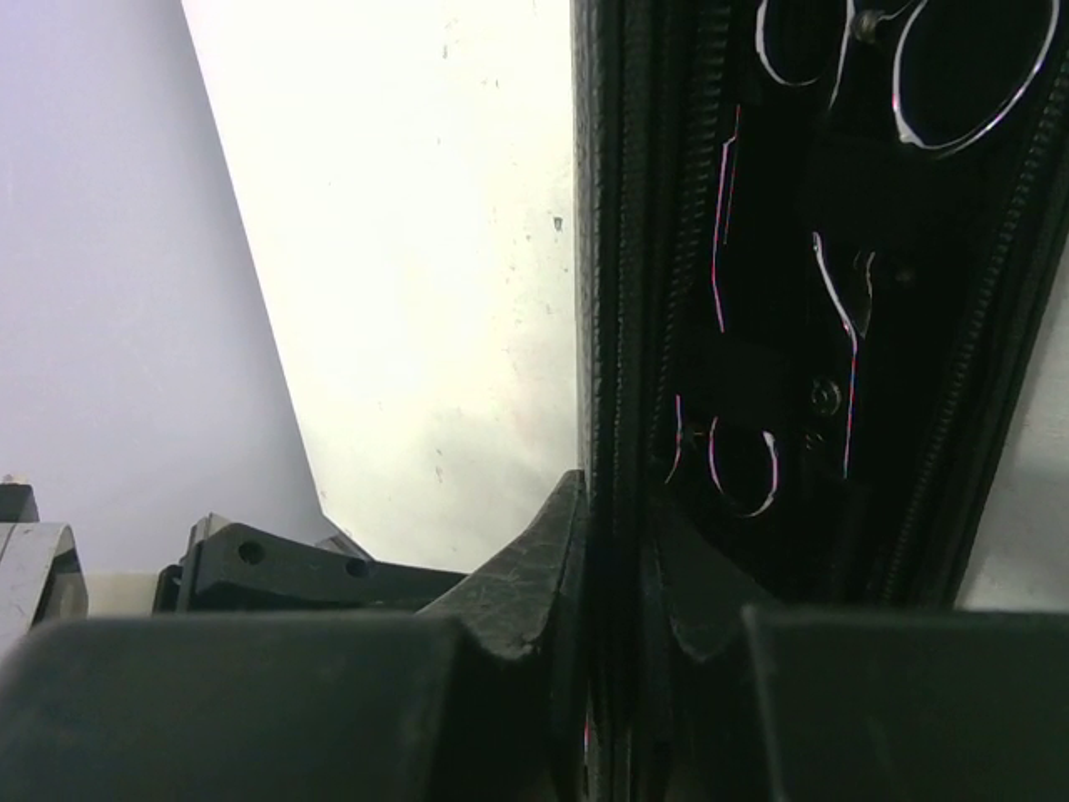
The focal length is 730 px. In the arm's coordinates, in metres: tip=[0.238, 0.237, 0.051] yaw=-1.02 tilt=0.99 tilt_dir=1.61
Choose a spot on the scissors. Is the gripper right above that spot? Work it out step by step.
Scissors: pixel (695, 438)
Where the gripper would land: (702, 453)
Offset right in the picture ≈ -0.003 m
Offset up in the picture ≈ 0.003 m
Picture right, in the arm's axes = (cos(yaw), sin(yaw)) = (cos(-1.02), sin(-1.02)) = (0.523, -0.852)
Picture up, in the arm's axes = (-sin(yaw), cos(yaw)) = (0.852, 0.523)
Move = offset right × picture right + offset up × picture up = -0.003 × (0.523, -0.852) + 0.003 × (0.852, 0.523) = (0.001, 0.004) m
Goal = tip + move = (0.238, 0.237) + (0.001, 0.004) = (0.239, 0.241) m
Distance to move = √(0.001² + 0.004²) = 0.004 m
Lined up (within 0.02 m)? 0.004 < 0.02, so yes
